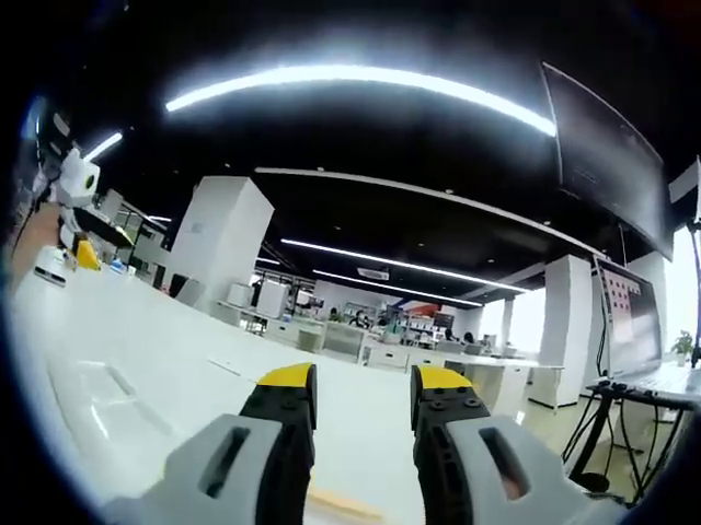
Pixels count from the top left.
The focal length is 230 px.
[request] i need the depth for the surface at <503, 151>
Reply in plain English.
[reply] 1.81 m, roughly.
[request] i need the depth for the surface at <240, 120>
Reply in plain English.
[reply] 2.06 m, roughly.
[request] i need the depth for the surface at <239, 276>
Reply in plain English.
[reply] 3.23 m, roughly.
[request] i need the depth for the surface at <368, 90>
Reply in plain English.
[reply] 1.60 m, roughly.
[request] i need the depth for the surface at <192, 196>
Reply in plain English.
[reply] 3.00 m, roughly.
